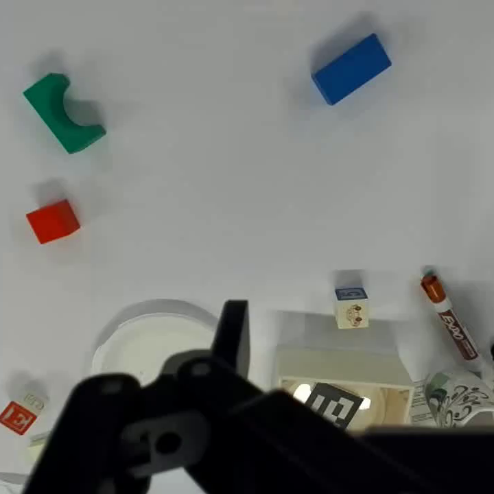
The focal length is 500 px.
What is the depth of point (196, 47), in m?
0.443
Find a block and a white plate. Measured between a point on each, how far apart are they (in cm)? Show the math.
Block: pixel (362, 62), depth ≈ 42.8 cm
White plate: pixel (167, 328), depth ≈ 50.9 cm
Offset in the image plane ≈ 30.2 cm
Depth offset = 50.9 − 42.8 = 8.1 cm
Total distance = √(offset in the image plane² + depth offset²) = √(30.2² + 8.1²) = 31.3 cm
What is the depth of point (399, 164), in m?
0.479
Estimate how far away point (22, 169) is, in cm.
46.7
